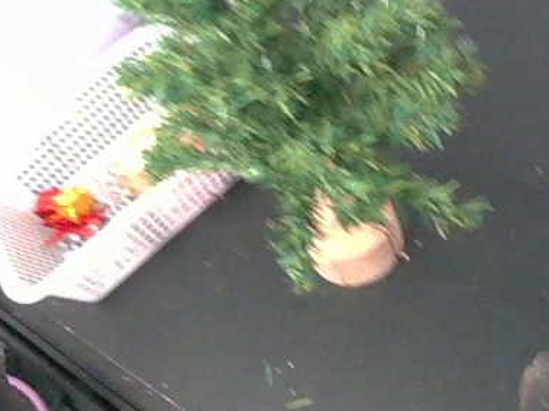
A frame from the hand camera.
Q1. Where does the tree at pixel (290, 67) sit laterally compared with the fingertips? Reply in plain English.
A1. Just about 1.3 centimetres right.

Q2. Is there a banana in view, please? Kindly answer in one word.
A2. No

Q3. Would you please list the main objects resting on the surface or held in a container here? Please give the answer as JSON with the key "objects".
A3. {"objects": ["small artificial tree with a light brown base", "white basket with holes", "red and yellow bow-like decoration"]}

Q4. Tell me the along-axis distance from the gripper's tips to the tree at pixel (290, 67). Reply in plain English.
A4. Roughly 24.8 centimetres.

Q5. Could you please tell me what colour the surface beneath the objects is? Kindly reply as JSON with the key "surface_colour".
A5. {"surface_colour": "black"}

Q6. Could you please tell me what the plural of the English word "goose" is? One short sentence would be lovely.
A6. The plural of "goose" is "geese".

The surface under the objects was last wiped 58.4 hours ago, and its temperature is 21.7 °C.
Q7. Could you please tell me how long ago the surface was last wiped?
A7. 58.4 hours ago

